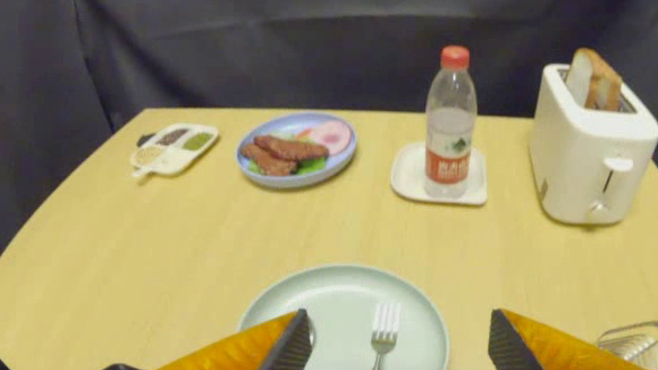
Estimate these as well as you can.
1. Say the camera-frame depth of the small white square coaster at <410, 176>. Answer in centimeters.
About 53.3 cm from the camera.
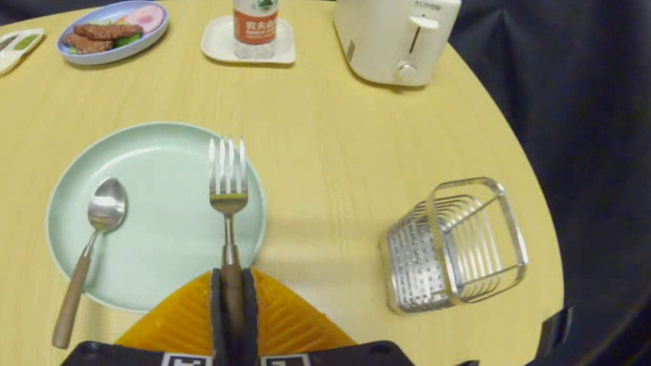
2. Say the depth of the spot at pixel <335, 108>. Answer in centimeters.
About 37.9 cm from the camera.
